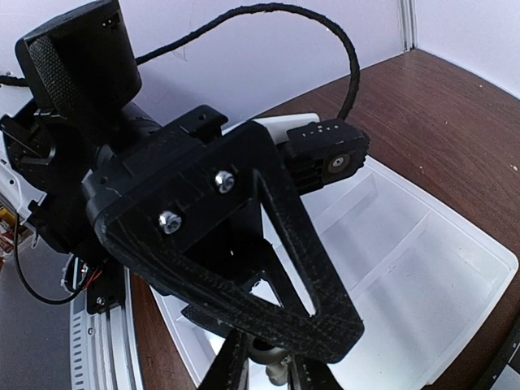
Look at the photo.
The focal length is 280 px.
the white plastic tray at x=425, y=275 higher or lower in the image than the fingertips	higher
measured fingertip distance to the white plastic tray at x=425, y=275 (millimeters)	206
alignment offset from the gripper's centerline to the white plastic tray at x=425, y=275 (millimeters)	153 to the right, then 77 down
